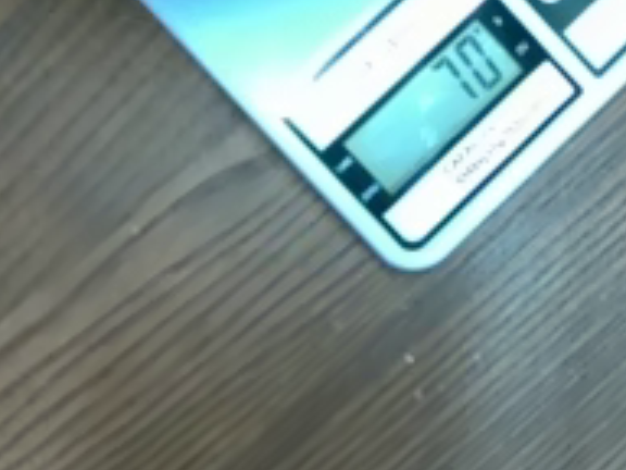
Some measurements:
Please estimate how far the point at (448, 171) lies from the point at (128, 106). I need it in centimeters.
~10 cm
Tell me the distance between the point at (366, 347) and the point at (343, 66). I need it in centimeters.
Best guess: 8 cm.
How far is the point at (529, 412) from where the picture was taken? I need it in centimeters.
Estimated at 31 cm.
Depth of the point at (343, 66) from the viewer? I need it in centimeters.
Around 29 cm.
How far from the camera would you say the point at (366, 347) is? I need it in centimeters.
The depth is 31 cm.
